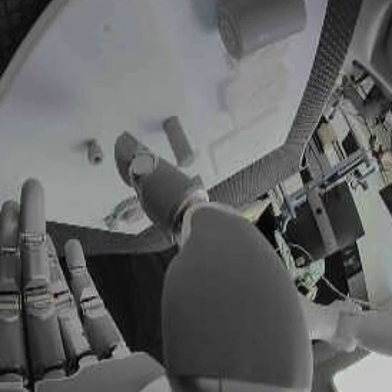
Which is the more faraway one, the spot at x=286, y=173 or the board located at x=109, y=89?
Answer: spot at x=286, y=173
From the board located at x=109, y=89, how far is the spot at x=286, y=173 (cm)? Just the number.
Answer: 67.1
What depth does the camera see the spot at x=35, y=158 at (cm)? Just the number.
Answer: 11.9
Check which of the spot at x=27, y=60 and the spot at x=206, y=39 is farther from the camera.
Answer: spot at x=206, y=39
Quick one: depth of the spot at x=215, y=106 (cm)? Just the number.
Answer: 21.0
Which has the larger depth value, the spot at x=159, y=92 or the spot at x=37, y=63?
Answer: spot at x=159, y=92
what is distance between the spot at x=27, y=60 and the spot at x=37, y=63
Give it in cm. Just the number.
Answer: 0.6
